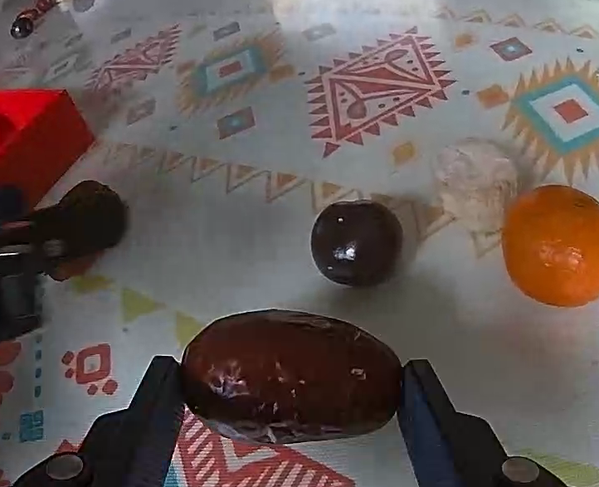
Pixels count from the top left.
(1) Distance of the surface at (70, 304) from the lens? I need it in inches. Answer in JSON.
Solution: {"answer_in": 7.6}
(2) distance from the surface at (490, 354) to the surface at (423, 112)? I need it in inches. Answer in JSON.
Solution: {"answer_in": 4.6}
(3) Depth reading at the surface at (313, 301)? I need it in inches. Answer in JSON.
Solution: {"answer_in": 6.5}
